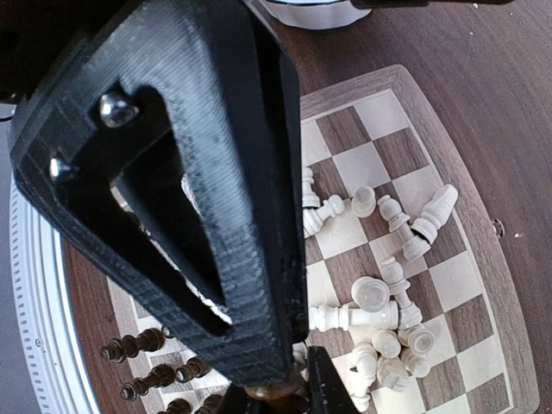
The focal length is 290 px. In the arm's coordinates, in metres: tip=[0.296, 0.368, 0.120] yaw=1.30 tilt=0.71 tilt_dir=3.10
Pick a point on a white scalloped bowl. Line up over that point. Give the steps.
White scalloped bowl: at (313, 15)
Where the gripper would land: (285, 361)
Offset right in the picture ≈ 0.018 m
Offset up in the picture ≈ 0.247 m
Picture right, in the arm's axes = (cos(yaw), sin(yaw)) = (cos(1.30), sin(1.30)) = (0.267, 0.964)
Picture up, in the arm's axes = (-sin(yaw), cos(yaw)) = (-0.964, 0.267)
Move = offset right * picture right + offset up * picture up = 0.018 * (0.267, 0.964) + 0.247 * (-0.964, 0.267) = (-0.233, 0.083) m
New position = tip + move = (0.296, 0.368) + (-0.233, 0.083) = (0.063, 0.451) m
Distance to move = sqrt((-0.233)^2 + 0.083^2) = 0.247 m
Lined up already (within 0.02 m)? 0.247 >= 0.02, so no
